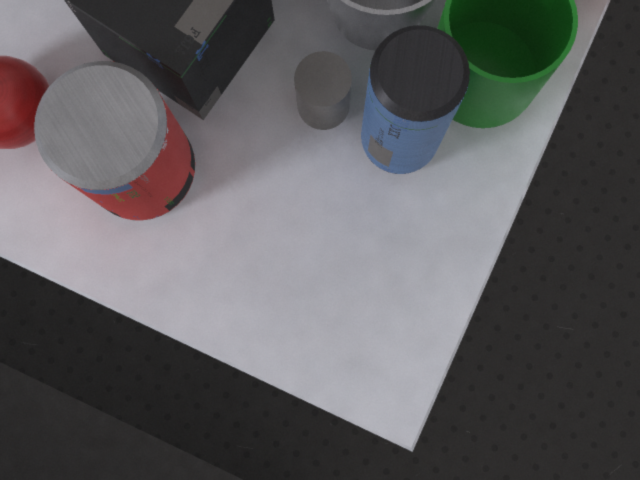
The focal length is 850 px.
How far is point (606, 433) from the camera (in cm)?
125.0
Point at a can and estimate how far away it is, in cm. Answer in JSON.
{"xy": [115, 140], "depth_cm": 46.6}
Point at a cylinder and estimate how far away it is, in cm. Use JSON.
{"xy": [323, 89], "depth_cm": 52.8}
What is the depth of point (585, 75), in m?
1.330
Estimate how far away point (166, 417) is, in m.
1.261
